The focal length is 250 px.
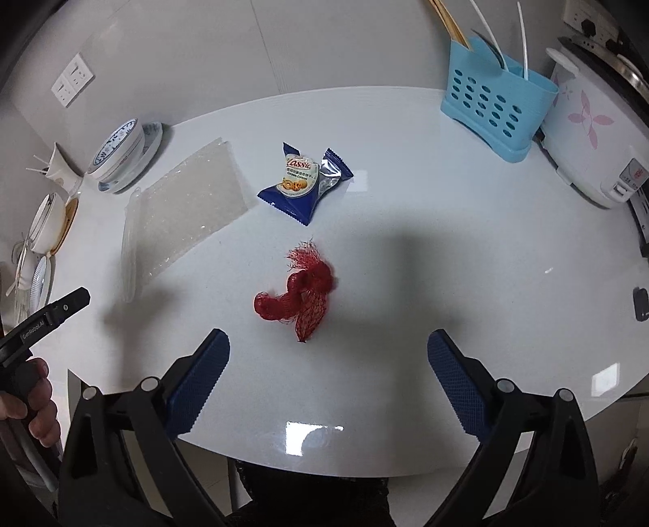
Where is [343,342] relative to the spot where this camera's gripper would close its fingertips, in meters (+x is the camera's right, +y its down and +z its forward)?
(0.010, 0.033, 0.087)

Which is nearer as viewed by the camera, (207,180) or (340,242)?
(340,242)

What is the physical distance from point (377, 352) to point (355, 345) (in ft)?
0.07

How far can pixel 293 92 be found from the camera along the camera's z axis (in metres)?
0.38

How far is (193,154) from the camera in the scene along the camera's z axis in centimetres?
35.3

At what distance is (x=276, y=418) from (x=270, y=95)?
500 millimetres

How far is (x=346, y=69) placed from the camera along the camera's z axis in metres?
0.33

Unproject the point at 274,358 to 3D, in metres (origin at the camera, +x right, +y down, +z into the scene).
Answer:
(-0.052, 0.087, 0.218)

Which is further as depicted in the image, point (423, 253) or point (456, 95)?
point (456, 95)

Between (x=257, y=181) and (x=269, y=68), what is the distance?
0.23 m

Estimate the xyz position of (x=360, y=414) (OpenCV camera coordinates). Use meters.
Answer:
(0.026, 0.131, 0.189)

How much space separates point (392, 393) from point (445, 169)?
260mm

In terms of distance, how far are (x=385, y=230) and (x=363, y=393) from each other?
160mm

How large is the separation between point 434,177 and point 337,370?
0.24m

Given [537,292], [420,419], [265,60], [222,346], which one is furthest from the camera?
[265,60]

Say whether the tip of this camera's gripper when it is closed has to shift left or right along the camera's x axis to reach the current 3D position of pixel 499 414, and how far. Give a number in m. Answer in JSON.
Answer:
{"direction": "right", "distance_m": 0.049}

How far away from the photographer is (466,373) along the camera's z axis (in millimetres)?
72

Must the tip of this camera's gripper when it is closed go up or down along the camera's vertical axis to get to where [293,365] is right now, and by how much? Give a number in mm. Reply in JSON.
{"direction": "down", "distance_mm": 56}

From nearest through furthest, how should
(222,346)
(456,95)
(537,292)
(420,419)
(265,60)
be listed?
(222,346) < (420,419) < (537,292) < (456,95) < (265,60)

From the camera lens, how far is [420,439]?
172mm

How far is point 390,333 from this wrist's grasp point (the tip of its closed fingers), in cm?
10.2

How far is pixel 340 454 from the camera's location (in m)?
0.18

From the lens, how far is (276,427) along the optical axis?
7.56 inches

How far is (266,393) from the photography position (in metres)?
0.21

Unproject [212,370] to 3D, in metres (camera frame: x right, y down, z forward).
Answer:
(-0.048, 0.043, 0.087)

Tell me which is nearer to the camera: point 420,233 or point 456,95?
point 420,233

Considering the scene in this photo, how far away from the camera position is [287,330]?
22.6cm
